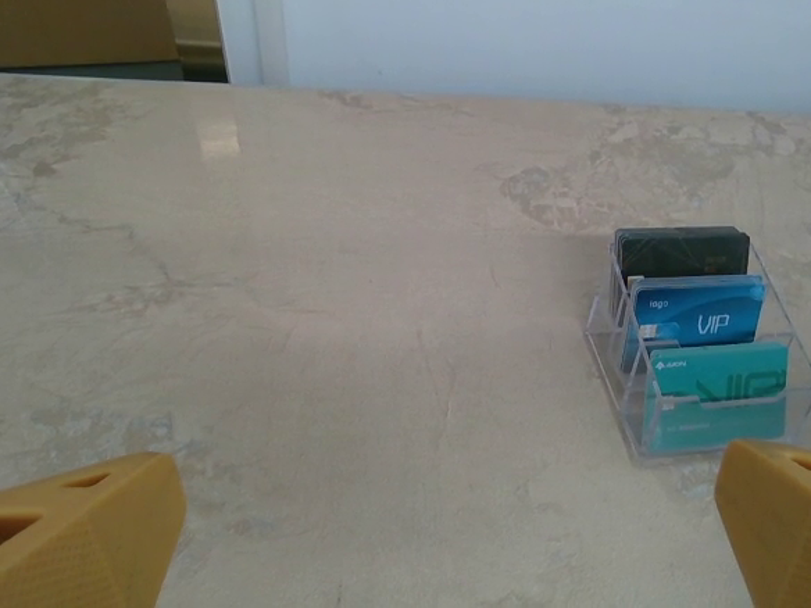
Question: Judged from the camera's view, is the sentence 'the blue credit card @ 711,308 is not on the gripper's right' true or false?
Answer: False

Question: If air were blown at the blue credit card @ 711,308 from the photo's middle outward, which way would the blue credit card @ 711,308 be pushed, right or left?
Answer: Right

